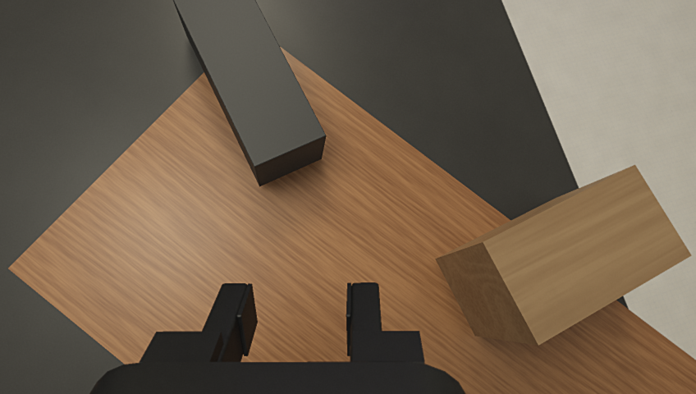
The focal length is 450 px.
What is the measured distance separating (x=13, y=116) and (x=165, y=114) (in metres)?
0.092

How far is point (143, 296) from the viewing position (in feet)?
0.872

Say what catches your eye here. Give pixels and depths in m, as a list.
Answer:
- block [254,85]: 0.261 m

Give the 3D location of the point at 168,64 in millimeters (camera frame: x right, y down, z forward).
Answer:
(-121, -90, 303)

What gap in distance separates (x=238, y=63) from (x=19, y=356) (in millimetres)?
206

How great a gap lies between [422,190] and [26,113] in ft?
0.850

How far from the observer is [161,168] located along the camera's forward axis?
28.5 cm

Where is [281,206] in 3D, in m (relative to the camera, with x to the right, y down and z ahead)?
(-0.043, 0.006, 0.289)

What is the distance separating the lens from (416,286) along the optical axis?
28.7 cm

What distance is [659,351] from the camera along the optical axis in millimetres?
296

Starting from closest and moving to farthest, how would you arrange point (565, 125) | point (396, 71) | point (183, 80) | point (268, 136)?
point (268, 136), point (183, 80), point (396, 71), point (565, 125)

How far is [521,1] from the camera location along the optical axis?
1.152 metres

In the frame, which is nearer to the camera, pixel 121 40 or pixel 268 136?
pixel 268 136

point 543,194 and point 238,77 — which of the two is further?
point 543,194

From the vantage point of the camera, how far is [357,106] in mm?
312

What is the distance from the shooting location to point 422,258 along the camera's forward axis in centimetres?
29.2

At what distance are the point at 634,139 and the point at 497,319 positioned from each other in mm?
1073

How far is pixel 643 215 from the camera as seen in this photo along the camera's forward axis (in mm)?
234
